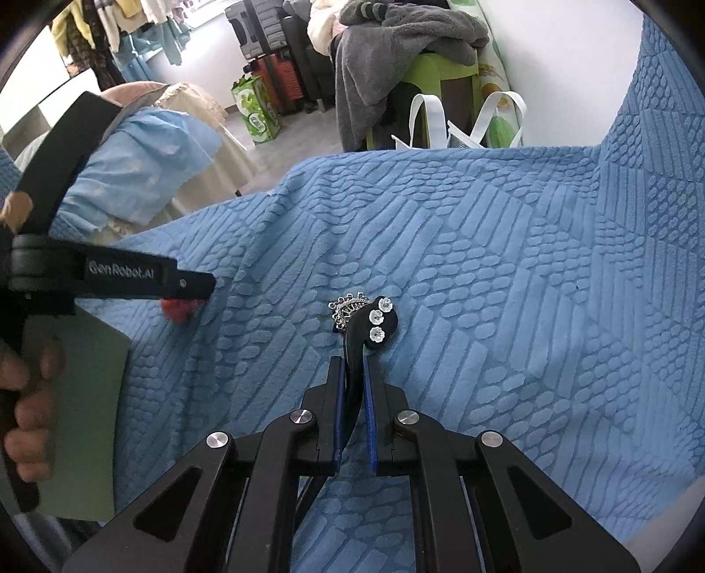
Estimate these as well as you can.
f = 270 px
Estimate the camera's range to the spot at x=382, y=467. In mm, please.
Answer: 65 millimetres
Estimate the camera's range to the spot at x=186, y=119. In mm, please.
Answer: 444 millimetres
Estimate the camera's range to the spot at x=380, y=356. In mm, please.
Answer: 136 millimetres
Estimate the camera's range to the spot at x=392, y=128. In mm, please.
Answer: 633 millimetres
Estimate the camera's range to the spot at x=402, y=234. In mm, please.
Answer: 173 millimetres
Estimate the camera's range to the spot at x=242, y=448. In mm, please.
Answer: 66 millimetres
